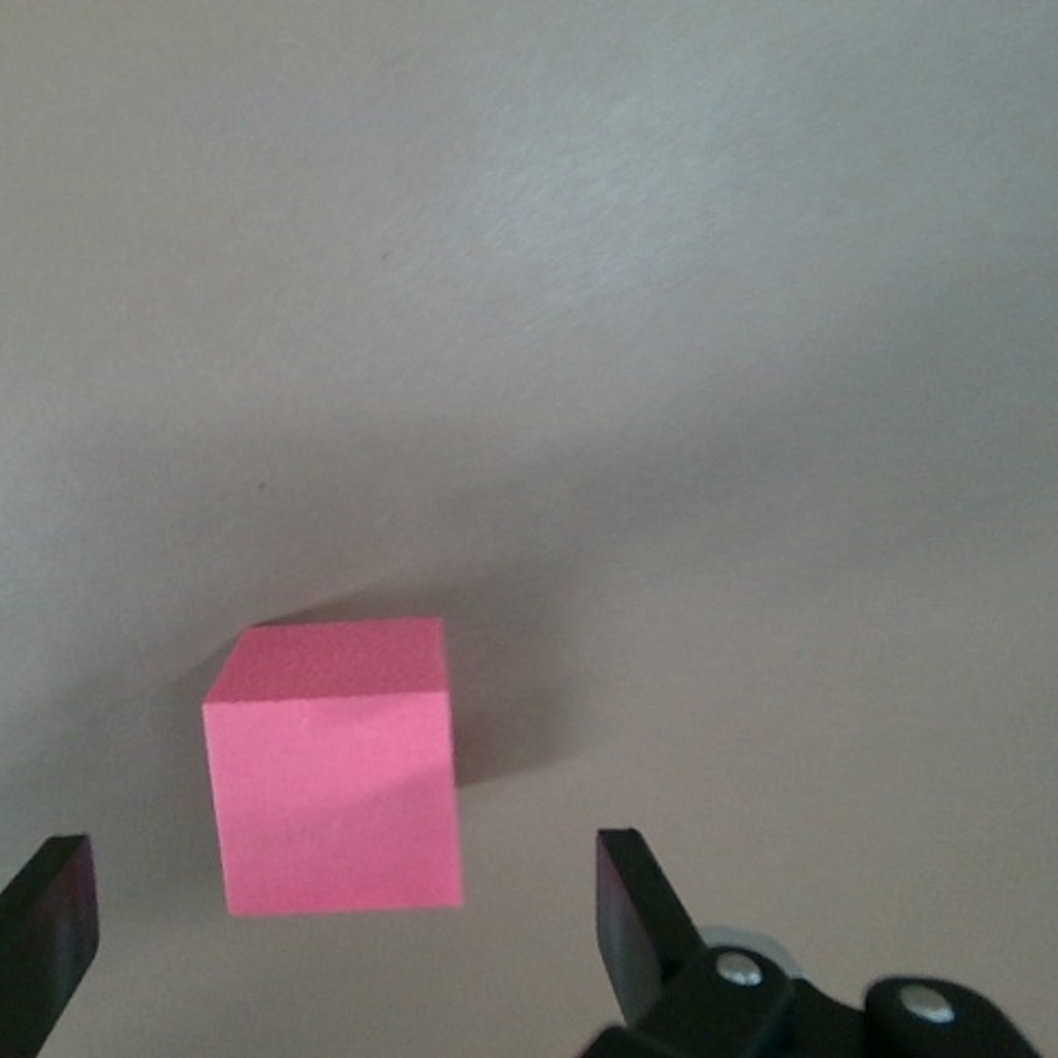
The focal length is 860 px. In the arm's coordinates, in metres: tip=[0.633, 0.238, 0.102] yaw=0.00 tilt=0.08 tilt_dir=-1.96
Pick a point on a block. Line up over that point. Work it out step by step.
Block: at (327, 717)
Going straight down, the gripper lands at: (363, 741)
Gap right in the image ≈ -0.009 m
Gap up in the image ≈ 0.007 m
Image right, in the arm's axes = (cos(yaw), sin(yaw)) = (cos(0.00), sin(0.00)) = (1.000, 0.000)
Image up, in the arm's axes = (-sin(yaw), cos(yaw)) = (0.000, 1.000)
Move = gap right × image right + gap up × image up = -0.009 × (1.000, 0.000) + 0.007 × (0.000, 1.000) = (-0.009, 0.007) m
Target = tip + move = (0.633, 0.238) + (-0.009, 0.007) = (0.624, 0.245) m
Distance to move = √((-0.009)² + 0.007²) = 0.011 m
Lined up already (within 0.02 m)? 0.011 < 0.02, so yes
